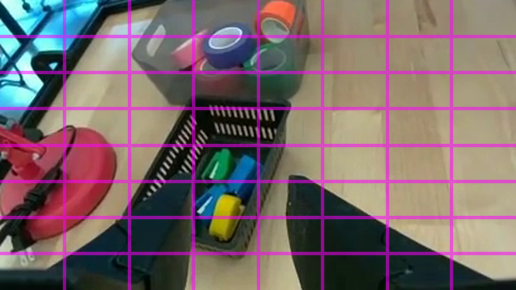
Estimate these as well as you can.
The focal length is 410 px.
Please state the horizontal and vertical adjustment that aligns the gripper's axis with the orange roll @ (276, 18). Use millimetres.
Right 79mm; up 7mm
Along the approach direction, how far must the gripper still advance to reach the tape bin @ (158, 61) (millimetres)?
~419mm
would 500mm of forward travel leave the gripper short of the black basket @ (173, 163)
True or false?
False
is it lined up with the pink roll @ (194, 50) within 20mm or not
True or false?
False
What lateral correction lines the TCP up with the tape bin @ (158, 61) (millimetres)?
Left 65mm
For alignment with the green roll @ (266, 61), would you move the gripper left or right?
Right
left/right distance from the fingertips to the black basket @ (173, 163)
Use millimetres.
Left 38mm
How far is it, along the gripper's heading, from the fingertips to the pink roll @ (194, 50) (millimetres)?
~427mm
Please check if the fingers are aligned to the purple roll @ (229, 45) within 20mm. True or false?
False
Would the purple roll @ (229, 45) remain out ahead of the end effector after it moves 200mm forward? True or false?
True
